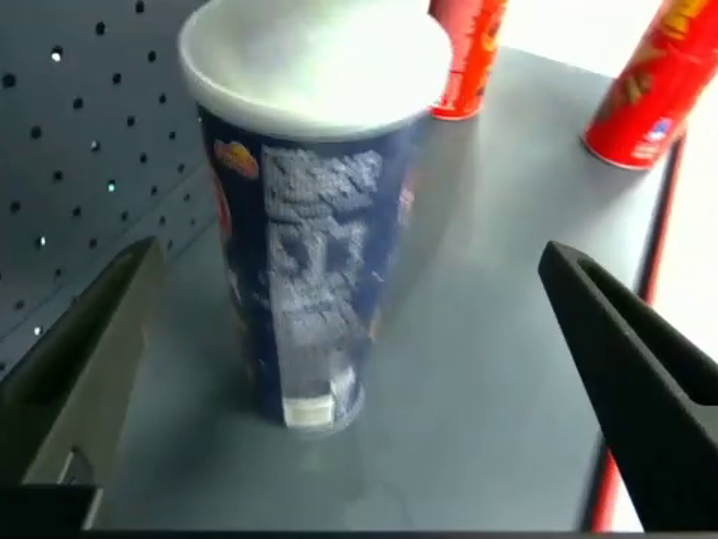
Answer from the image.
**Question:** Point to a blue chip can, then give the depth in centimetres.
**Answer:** (316, 225), 14.9cm

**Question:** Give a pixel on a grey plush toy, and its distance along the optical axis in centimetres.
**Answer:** The camera can't see the grey plush toy from here.

